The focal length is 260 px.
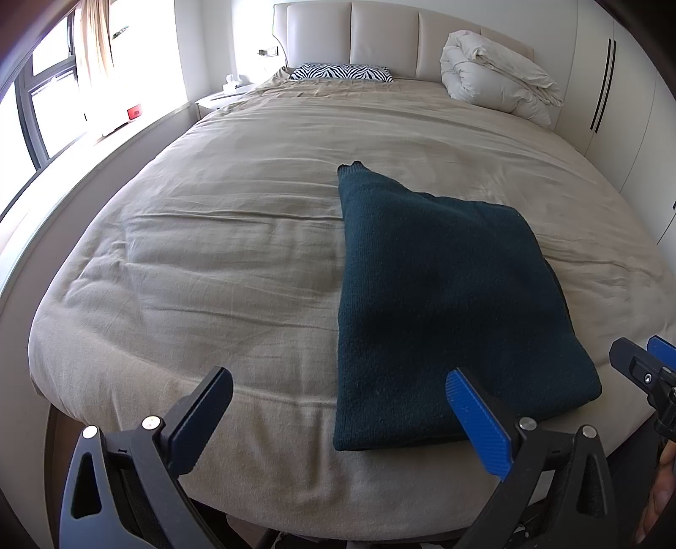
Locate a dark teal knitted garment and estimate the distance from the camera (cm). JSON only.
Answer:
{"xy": [439, 304], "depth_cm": 14.9}

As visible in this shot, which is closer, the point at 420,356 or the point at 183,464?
the point at 183,464

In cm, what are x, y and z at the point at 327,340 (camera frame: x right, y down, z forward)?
(-0.8, 3.8, 19.5)

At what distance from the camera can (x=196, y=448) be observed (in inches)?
2.60

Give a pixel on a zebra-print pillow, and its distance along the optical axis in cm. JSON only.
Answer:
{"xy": [342, 71], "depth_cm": 111.5}

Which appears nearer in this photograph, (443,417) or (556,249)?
(443,417)

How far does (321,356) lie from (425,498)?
5.10 inches

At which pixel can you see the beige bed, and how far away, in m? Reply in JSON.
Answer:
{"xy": [237, 253], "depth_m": 0.245}

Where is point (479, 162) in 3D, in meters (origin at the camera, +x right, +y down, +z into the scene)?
(0.276, -0.248, 0.406)

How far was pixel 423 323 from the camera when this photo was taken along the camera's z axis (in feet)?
0.470

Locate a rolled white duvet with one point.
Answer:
(499, 76)

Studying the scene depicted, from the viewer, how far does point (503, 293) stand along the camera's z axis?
0.156 m

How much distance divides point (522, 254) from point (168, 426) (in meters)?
0.264

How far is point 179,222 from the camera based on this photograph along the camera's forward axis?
0.276 metres

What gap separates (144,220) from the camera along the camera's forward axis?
0.934ft

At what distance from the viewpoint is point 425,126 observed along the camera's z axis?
0.539m

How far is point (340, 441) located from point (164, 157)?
631 millimetres

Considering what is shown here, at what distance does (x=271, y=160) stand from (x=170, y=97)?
2.002 metres

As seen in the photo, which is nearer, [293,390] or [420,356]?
[420,356]

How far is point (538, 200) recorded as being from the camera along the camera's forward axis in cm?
34.3

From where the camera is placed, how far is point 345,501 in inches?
4.88
